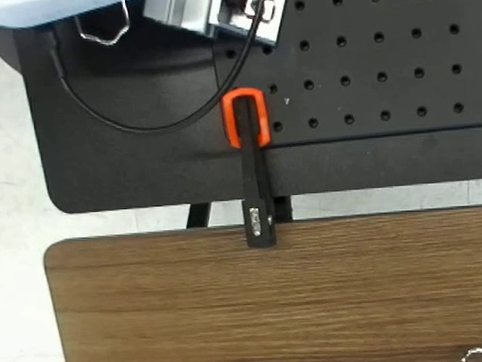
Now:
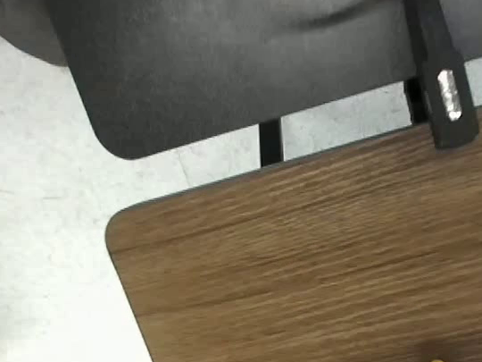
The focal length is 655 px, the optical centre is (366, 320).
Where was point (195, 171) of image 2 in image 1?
hidden
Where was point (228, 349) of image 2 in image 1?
[112, 342]
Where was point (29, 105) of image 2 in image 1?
[4, 103]
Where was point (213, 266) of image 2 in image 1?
[110, 288]
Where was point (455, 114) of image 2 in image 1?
[249, 236]
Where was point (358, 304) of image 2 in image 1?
[201, 328]
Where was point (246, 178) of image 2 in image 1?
[141, 236]
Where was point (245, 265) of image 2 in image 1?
[131, 291]
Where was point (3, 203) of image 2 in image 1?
out of view
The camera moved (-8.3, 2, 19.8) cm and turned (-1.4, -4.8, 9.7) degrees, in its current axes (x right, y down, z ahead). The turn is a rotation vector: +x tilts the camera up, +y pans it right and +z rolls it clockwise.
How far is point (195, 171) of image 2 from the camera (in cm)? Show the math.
In image 1: hidden, so can't triangulate
Estimated depth ≈ 101.4 cm
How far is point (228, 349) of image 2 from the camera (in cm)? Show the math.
In image 1: (112, 342)
Lens distortion: small
Corrected for the turn = (112, 342) rotated by (1.4, 4.8, -9.7) degrees = (179, 362)
Disparity in x = 179 - 228 = -49 px
Pixels from centre = 179 - 366 = -187 px
Depth = (focal length · move right - pixels from centre · move ahead) / disparity = (655 · (-8.3) - (-187) · 19.8) / (-49) = (-5436.5 - (-3702.6)) / (-49) = -1733.9 / (-49) = 35.4 cm
